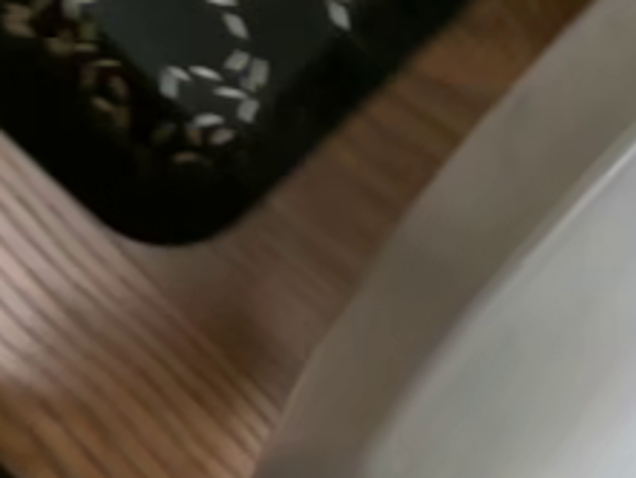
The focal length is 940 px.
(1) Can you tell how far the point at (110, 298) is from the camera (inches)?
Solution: 11
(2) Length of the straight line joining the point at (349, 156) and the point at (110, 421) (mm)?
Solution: 112
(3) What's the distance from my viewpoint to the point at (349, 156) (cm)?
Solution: 27
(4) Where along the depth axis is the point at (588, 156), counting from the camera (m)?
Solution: 0.06
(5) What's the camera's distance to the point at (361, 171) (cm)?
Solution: 27
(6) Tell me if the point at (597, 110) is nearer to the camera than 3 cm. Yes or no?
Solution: no
